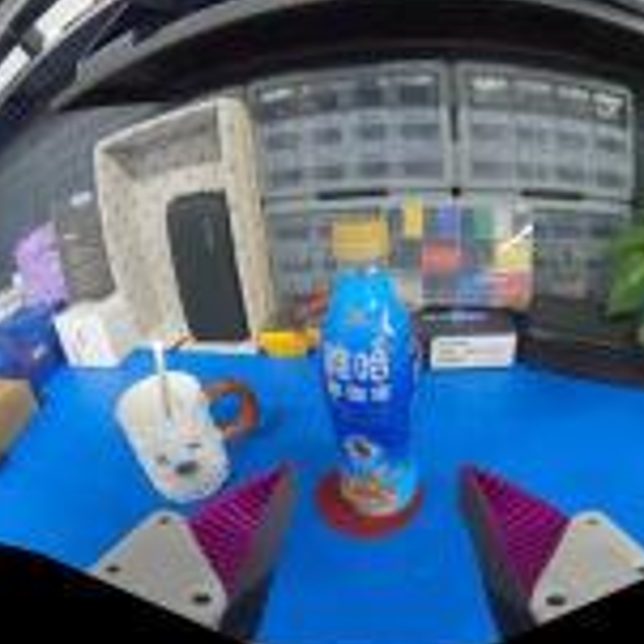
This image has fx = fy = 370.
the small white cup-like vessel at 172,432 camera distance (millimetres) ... 259
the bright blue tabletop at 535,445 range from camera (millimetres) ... 298
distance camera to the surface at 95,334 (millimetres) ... 522
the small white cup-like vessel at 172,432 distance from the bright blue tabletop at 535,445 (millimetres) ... 319
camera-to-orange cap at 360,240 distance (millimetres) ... 186
